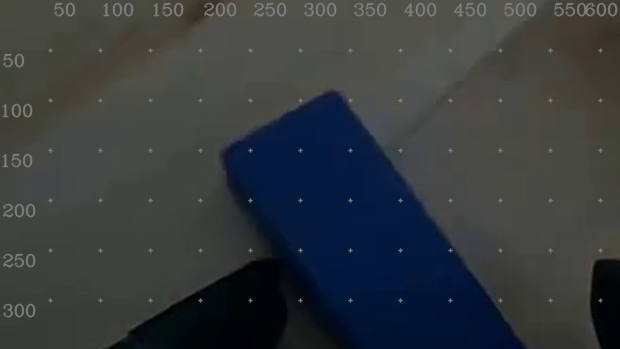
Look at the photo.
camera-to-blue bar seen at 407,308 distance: 94 mm.
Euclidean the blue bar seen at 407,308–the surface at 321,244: 17 mm.
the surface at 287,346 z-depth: 106 mm.
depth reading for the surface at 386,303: 95 mm.
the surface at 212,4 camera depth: 127 mm.
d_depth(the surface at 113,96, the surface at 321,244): 21 mm.
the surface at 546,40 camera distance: 129 mm.
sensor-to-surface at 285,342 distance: 106 mm.
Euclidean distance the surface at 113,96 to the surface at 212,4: 28 mm.
